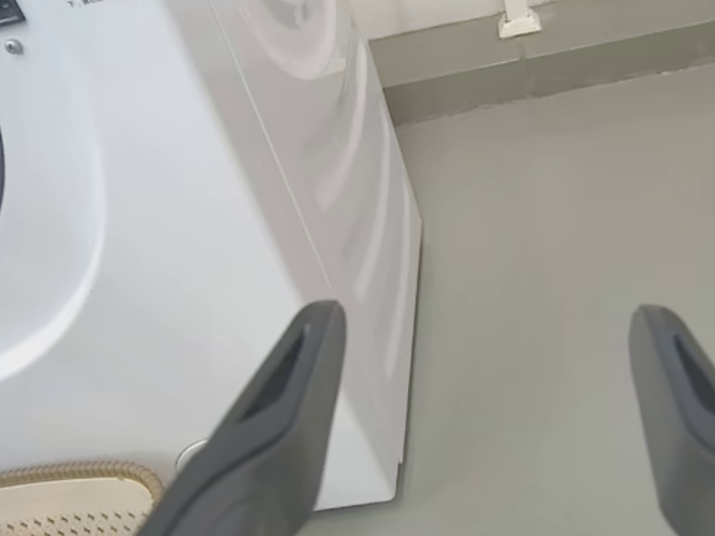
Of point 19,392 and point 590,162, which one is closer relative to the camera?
point 19,392

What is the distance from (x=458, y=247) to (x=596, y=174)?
0.217 metres

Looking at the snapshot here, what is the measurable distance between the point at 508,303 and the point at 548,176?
25.6cm

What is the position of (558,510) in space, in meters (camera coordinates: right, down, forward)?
(0.159, 0.192, 0.572)

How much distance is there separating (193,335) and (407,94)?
30.31 inches

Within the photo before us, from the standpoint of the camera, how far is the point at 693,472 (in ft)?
0.267

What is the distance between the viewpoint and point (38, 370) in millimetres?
545

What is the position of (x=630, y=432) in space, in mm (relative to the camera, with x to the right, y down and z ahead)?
(232, 141, 602)

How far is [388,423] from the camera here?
63.1 cm

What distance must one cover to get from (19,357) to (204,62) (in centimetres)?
27.3

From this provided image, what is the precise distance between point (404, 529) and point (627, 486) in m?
0.183

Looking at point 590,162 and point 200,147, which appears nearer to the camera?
point 200,147

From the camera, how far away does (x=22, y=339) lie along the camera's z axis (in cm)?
54.9

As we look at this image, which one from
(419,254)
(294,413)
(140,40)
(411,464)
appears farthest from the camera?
(419,254)

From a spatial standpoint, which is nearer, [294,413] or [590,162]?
[294,413]

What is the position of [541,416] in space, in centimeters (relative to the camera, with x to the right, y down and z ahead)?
(16.6, 13.4, 64.7)

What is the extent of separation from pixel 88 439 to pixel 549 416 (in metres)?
0.374

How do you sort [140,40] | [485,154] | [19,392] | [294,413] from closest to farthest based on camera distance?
[294,413] < [140,40] < [19,392] < [485,154]

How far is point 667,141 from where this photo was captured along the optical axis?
3.044 ft

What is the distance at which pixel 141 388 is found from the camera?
547mm

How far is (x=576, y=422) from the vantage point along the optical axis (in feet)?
2.072

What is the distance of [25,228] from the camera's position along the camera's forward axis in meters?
0.491

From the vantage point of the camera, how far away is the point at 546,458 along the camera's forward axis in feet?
2.010
